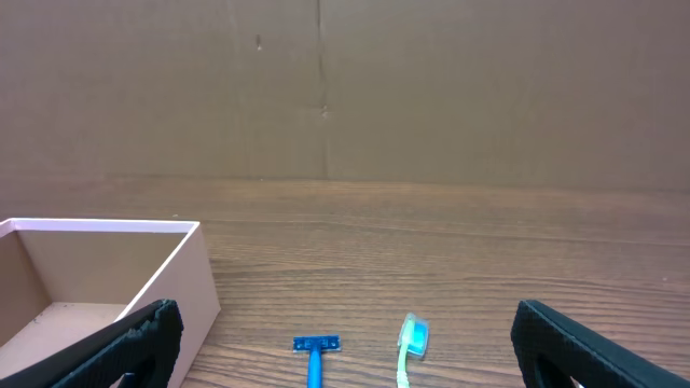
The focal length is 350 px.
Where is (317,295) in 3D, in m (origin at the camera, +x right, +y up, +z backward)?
(-0.026, -0.110, -0.372)

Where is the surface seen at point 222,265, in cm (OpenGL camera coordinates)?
(-14.4, -8.8, -42.2)

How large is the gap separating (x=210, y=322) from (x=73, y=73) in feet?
1.81

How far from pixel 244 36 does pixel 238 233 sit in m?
0.31

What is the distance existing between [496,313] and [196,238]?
0.29 metres

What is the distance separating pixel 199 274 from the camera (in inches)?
12.50

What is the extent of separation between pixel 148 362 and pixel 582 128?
0.65 meters

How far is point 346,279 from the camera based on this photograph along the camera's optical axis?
0.40 m

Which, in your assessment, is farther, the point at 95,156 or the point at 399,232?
the point at 95,156

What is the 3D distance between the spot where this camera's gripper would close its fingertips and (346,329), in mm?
254

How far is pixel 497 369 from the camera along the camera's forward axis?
0.29 meters

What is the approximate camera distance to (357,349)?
30.8cm

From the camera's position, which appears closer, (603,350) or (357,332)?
(603,350)

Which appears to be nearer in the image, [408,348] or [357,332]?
[408,348]

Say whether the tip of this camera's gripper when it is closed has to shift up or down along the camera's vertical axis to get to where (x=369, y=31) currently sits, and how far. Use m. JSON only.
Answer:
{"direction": "up", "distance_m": 0.278}

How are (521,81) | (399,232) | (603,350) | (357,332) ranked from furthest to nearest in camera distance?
(521,81)
(399,232)
(357,332)
(603,350)

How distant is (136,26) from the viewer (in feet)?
1.84

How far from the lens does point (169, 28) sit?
1.824ft

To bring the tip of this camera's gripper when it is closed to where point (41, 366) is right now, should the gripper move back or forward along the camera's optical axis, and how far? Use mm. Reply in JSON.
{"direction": "back", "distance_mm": 34}

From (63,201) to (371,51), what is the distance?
0.57 m

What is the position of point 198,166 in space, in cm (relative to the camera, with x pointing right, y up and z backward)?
(-27.1, 4.9, -66.2)

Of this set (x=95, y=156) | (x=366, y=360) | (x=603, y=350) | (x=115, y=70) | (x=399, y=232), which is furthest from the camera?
(x=95, y=156)

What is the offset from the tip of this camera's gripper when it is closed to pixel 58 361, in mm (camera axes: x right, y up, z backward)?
(-51, 5, 33)

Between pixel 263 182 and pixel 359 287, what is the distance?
32.7 cm

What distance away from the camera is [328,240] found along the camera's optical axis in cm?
46.6

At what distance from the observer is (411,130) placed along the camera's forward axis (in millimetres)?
585

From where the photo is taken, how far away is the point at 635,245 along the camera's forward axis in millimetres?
441
